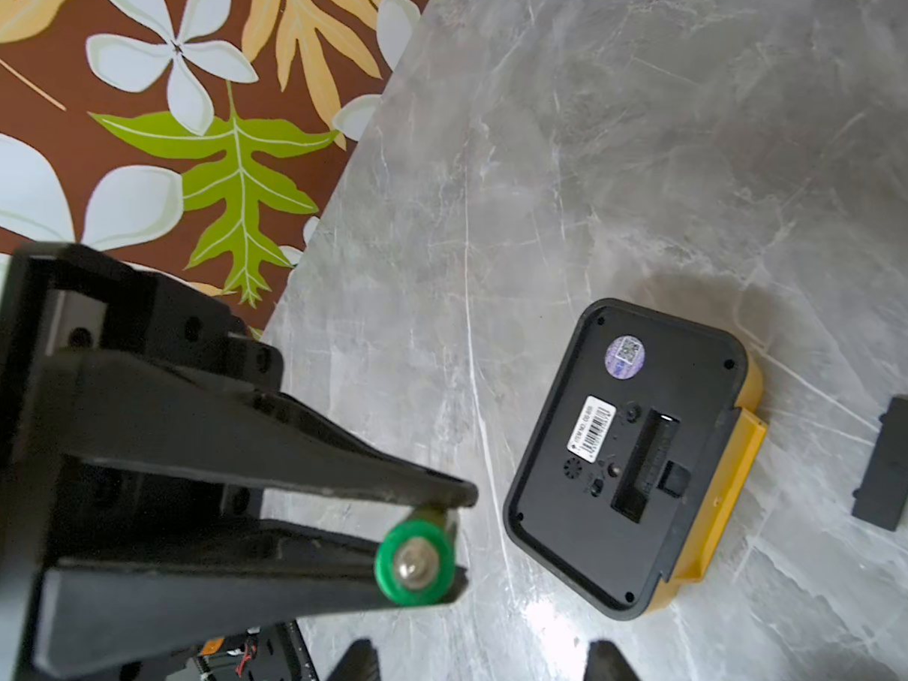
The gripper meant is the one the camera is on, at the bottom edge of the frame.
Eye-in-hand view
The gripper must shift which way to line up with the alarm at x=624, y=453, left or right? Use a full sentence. With the gripper as reference, the alarm at x=624, y=453 sits to the right.
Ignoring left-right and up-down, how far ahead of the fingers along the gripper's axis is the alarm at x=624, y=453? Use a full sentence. The approach depth from the fingertips to the alarm at x=624, y=453 is about 16.7 centimeters.
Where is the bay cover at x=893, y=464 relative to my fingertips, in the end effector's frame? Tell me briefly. Go 18.7 centimeters right, 4.6 centimeters down and 12.7 centimeters forward.
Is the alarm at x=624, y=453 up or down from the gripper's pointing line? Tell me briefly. Go down.
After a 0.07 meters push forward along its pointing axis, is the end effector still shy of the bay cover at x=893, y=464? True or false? true
